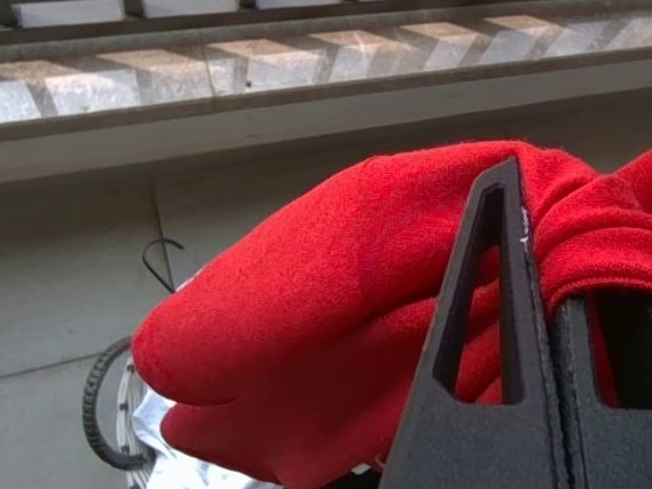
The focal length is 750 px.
Give me the depth of pixel (114, 293). (in centimetres)
about 117.9 cm
What depth does the camera see the basket at (130, 434) at (centimetres)?
about 80.7 cm
Which is further off, pixel (370, 45) or pixel (44, 253)?
pixel (44, 253)
